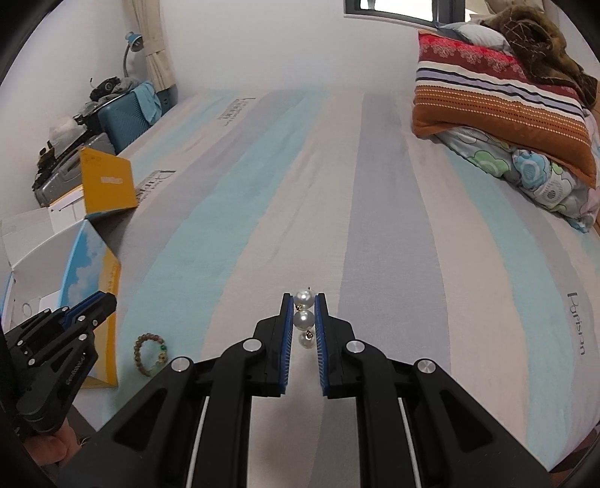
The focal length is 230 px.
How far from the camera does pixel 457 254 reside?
1.052 ft

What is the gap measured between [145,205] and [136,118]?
32.23 inches

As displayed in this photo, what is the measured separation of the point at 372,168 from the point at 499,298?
0.385 m

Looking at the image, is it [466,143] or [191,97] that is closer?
[466,143]

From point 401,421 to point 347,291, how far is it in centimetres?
25.0

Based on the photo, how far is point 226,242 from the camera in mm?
353

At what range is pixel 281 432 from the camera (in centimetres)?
18.0

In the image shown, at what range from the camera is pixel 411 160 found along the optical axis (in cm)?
53.8

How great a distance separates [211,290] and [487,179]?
729 millimetres

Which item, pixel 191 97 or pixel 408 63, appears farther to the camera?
pixel 191 97

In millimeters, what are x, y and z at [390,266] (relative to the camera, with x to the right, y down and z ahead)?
(120, 30, 312)

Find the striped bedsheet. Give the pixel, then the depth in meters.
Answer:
(394, 188), 0.447 meters

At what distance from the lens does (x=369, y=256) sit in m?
0.325

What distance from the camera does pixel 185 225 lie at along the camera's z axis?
38.8 cm

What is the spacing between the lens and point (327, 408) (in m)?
0.196

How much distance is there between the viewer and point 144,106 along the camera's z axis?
829 mm

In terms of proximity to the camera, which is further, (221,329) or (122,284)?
(122,284)

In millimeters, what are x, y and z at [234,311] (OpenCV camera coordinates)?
(-90, 84, 274)
